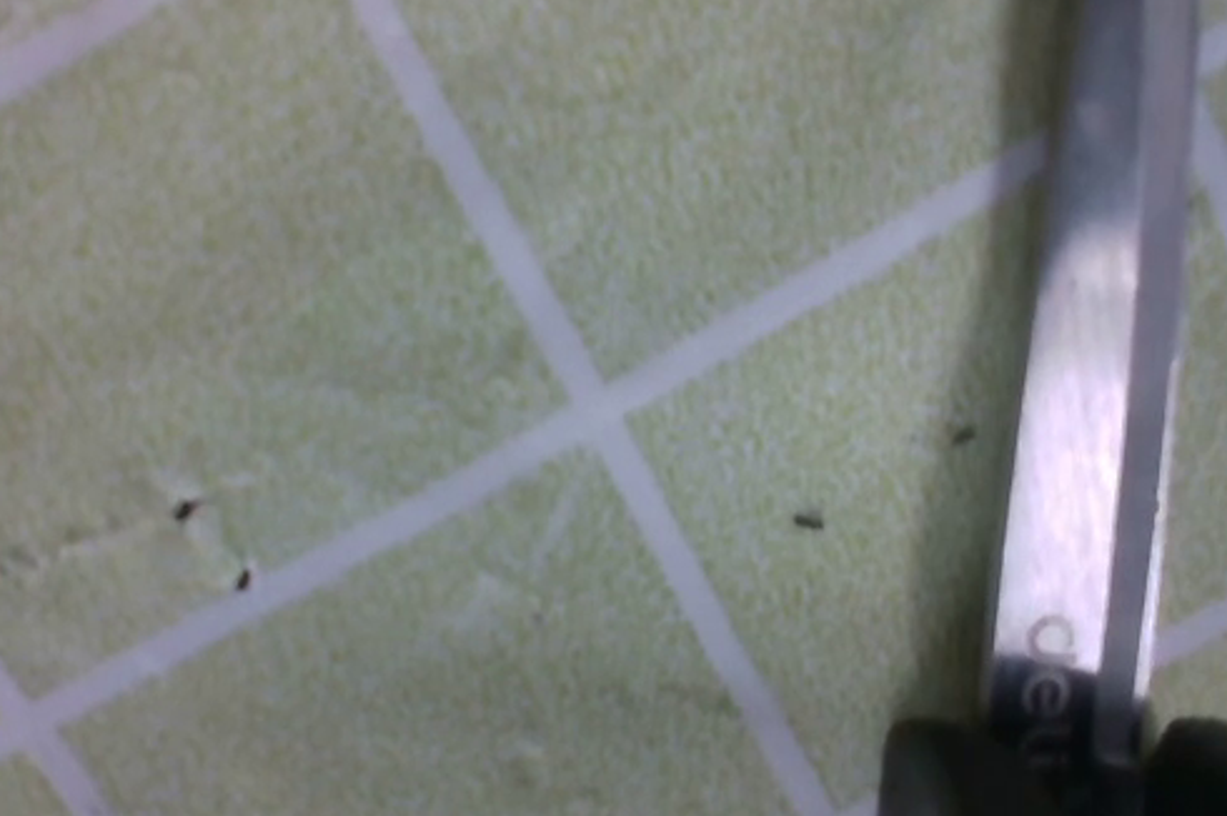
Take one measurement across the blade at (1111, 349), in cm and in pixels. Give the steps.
True span: about 1.0 cm
Edges: (1033, 342), (1175, 355)
Span in the image = sqrt((1175 - 1033)^2 + (355 - 342)^2) = 143 px
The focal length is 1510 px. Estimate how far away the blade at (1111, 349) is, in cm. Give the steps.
Depth = focal length * true span / span in the image = 1510 * 1.0 / 143 = 10.6 cm
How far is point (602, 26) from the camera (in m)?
0.107
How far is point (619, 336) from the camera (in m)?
0.111
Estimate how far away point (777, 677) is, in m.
0.118
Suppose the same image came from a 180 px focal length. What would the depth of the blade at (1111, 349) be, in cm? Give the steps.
Depth = focal length * true span / span in the image = 180 * 1.0 / 143 = 1.3 cm
